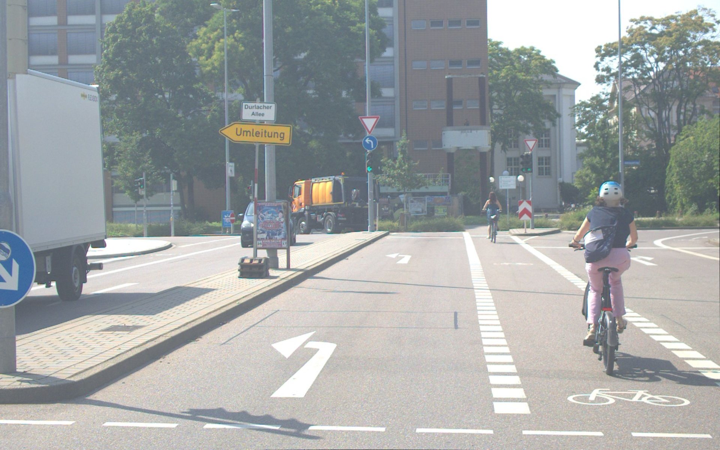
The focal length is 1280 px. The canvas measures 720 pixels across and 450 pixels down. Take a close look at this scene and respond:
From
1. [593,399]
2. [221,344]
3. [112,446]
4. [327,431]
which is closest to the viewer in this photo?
[112,446]

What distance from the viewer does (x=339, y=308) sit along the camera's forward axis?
17446 mm

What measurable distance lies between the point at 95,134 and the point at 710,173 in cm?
6549

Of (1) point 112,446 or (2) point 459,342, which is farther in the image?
(2) point 459,342

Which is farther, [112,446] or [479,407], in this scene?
[479,407]

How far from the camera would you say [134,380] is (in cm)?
1062

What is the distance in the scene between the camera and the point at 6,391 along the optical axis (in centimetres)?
945

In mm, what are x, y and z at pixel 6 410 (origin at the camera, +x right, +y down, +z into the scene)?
(-2526, 1357, 9243)

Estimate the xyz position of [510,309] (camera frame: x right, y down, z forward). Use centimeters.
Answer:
(209, 121, 1759)

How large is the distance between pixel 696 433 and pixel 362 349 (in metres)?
4.95

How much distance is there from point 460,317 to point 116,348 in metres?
5.70

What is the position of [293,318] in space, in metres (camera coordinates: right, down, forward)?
(-0.81, 1.22, 16.16)

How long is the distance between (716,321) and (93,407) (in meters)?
9.22

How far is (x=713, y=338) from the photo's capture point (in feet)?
46.3

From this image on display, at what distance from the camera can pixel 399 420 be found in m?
8.79

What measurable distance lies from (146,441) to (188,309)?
7691mm

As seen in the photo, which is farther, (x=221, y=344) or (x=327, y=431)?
(x=221, y=344)

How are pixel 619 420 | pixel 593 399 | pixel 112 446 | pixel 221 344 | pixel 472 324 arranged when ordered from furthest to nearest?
pixel 472 324 > pixel 221 344 > pixel 593 399 > pixel 619 420 > pixel 112 446

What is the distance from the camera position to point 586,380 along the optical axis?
34.7 feet

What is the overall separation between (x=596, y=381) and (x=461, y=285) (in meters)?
11.9

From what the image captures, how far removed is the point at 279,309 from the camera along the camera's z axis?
56.8 ft

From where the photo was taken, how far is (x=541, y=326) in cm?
1518

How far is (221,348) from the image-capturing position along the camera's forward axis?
42.2 ft
